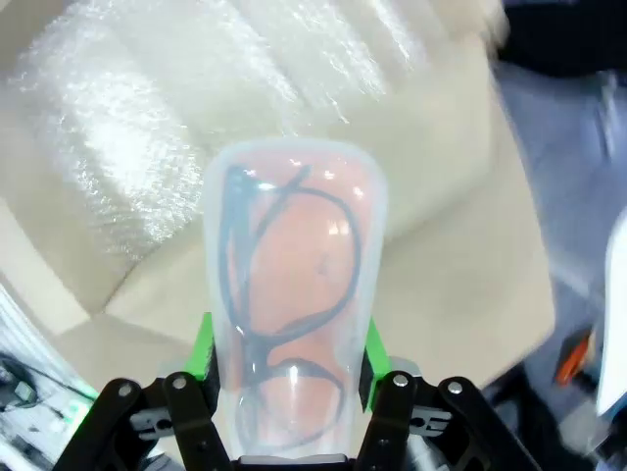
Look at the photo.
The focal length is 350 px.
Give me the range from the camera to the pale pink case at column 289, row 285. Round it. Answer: Approx. 11 cm
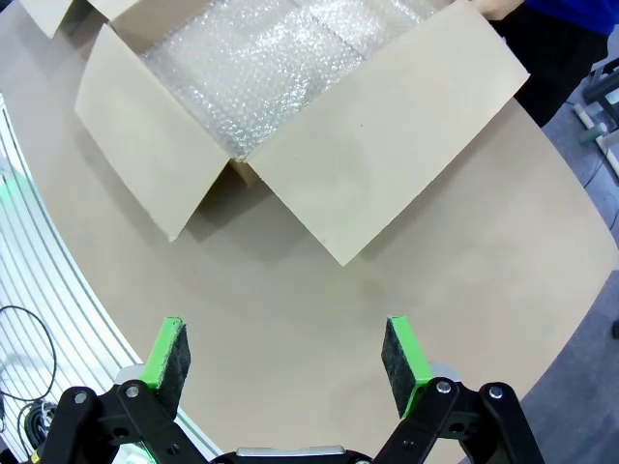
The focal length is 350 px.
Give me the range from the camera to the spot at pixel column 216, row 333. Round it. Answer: Approx. 37 cm
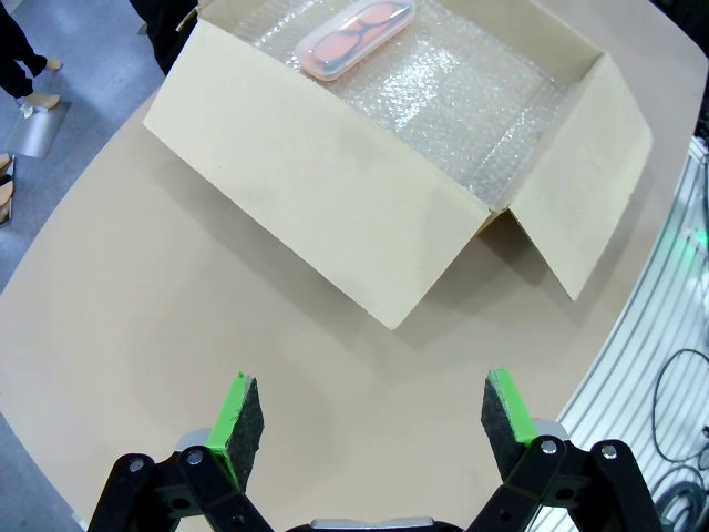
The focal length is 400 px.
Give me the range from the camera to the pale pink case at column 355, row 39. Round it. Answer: Approx. 40 cm
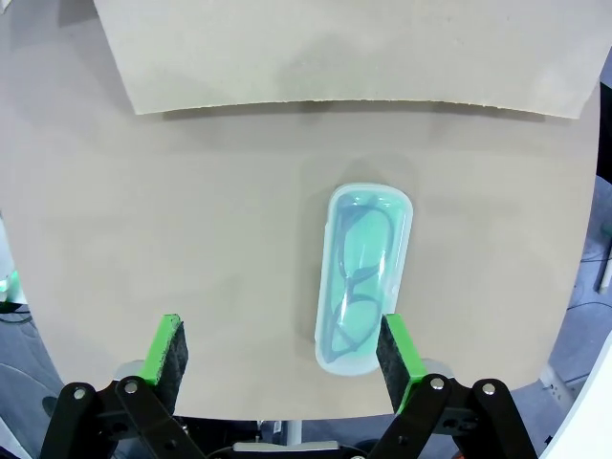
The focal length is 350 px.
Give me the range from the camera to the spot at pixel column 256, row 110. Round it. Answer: Approx. 23 cm
